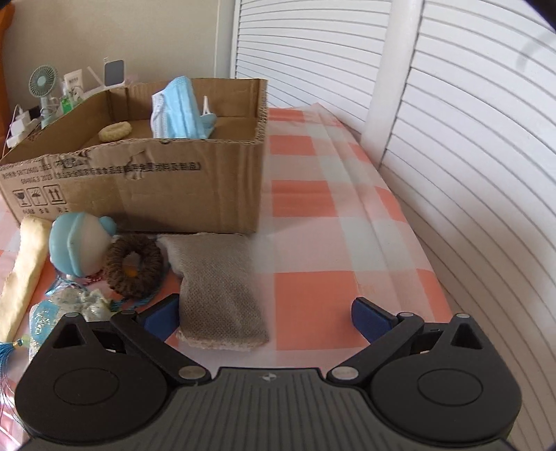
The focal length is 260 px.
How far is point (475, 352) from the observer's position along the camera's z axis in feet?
0.173

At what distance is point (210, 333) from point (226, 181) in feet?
0.296

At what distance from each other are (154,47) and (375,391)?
1.055 meters

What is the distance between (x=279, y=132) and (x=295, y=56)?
1.040 feet

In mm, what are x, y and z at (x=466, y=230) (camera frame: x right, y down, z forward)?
(231, -9, 238)

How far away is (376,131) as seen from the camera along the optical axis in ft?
1.062

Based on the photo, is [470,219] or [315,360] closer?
[315,360]

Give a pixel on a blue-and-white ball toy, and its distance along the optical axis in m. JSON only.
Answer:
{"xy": [78, 243], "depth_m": 0.132}

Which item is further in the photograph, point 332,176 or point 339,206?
point 332,176

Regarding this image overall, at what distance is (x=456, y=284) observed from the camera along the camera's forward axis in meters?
0.264

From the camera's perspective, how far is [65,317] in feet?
0.236

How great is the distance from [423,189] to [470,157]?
0.083m

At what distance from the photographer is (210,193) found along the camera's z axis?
6.34 inches

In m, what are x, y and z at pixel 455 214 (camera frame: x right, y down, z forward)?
(0.221, -0.028, 0.247)

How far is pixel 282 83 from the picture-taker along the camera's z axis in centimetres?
57.9

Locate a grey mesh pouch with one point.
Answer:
[219,291]

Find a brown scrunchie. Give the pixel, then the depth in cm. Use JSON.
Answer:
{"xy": [134, 265], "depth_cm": 15.1}

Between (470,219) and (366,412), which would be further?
(470,219)

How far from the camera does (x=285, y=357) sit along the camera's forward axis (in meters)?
0.131

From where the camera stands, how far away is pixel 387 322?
0.095m
